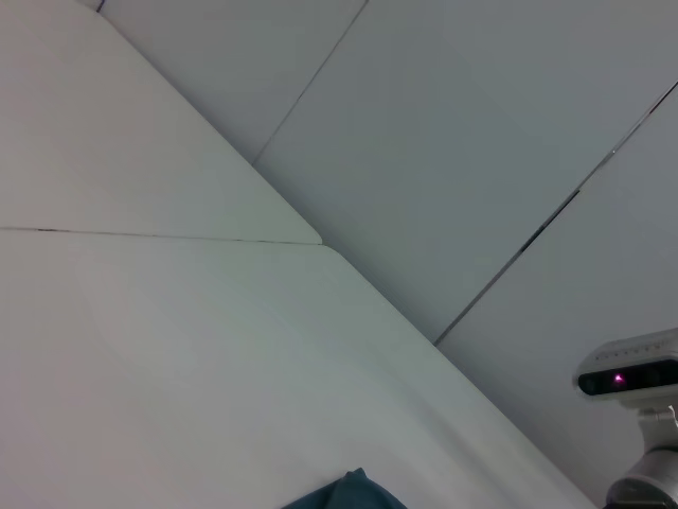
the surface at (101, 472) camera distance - 32.9 cm
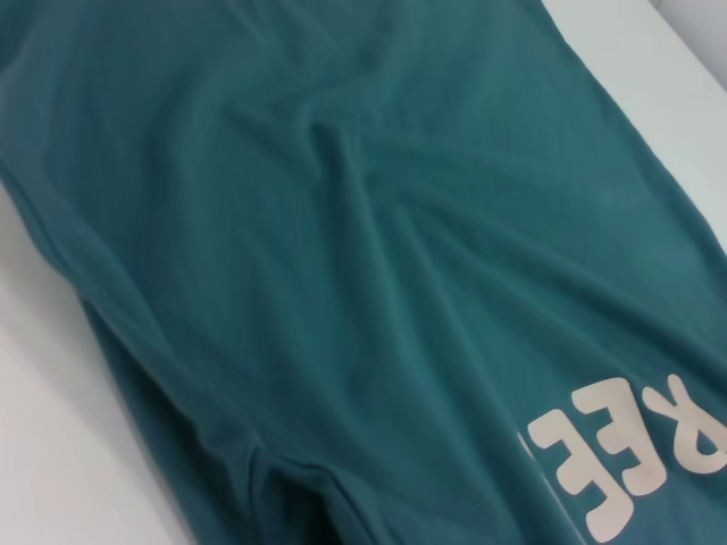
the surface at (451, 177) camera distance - 38.2 cm
